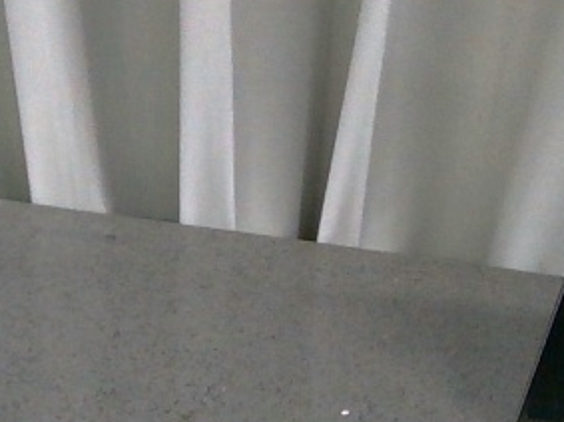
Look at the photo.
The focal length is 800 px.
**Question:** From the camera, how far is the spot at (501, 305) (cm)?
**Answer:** 65.4 centimeters

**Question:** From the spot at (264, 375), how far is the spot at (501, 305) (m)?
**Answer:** 0.223 meters

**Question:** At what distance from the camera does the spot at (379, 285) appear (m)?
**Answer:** 0.663 meters

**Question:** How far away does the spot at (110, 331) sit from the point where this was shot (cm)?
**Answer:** 57.4 centimeters

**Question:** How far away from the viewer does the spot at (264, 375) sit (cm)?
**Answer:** 54.5 centimeters

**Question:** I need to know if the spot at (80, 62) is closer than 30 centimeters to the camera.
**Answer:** No

